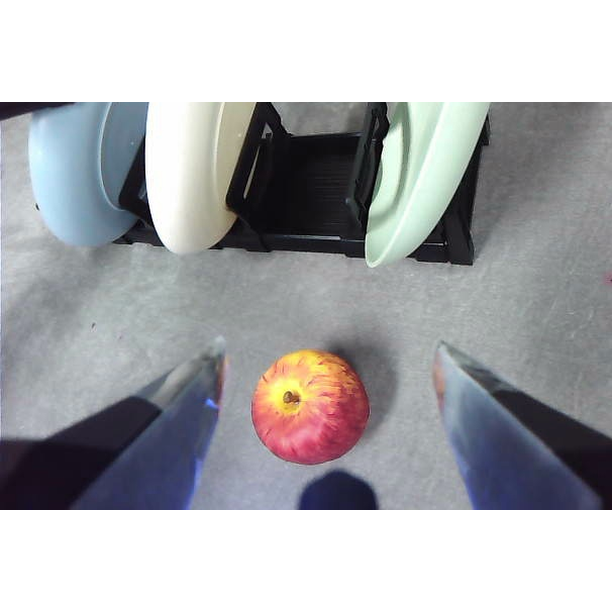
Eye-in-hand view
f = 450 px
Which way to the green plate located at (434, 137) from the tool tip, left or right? Right
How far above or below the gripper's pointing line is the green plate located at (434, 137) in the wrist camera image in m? 0.053 m up
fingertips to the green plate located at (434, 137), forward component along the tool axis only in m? 0.101 m
